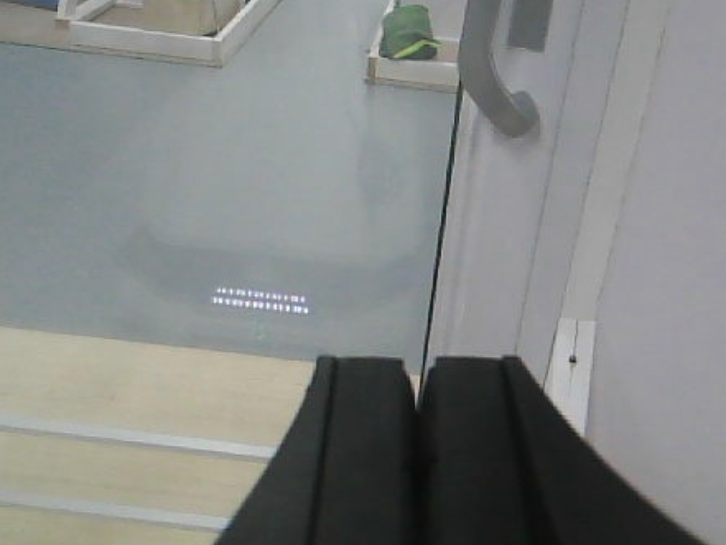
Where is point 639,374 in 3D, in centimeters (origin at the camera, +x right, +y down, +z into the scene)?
(23.2, 8.6, 68.3)

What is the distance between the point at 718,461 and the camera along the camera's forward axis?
27.70 inches

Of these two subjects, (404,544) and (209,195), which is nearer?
(404,544)

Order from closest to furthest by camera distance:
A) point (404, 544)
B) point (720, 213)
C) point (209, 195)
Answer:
point (404, 544), point (720, 213), point (209, 195)

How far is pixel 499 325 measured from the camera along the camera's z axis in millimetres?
666

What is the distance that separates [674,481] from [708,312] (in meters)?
0.185

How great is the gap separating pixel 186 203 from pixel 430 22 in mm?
249

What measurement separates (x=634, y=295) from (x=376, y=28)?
0.300 metres

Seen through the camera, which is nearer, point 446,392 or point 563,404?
point 446,392

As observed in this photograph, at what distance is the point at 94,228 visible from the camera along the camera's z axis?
69.2 cm

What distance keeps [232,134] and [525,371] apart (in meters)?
0.531

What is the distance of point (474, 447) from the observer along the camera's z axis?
9.6 cm

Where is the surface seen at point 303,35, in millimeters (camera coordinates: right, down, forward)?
(-42, -166, 561)

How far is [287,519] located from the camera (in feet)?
0.276

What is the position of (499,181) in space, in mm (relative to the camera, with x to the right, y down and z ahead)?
(100, -67, 593)

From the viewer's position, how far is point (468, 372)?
0.108m

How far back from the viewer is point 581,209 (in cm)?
60.7

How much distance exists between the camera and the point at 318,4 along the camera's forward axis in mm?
546

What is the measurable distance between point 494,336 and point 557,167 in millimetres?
160

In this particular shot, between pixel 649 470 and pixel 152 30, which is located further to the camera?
pixel 649 470

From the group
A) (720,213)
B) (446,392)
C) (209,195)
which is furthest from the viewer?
(209,195)

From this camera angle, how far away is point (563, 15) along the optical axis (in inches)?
20.68

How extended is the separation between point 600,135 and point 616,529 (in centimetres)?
53.5
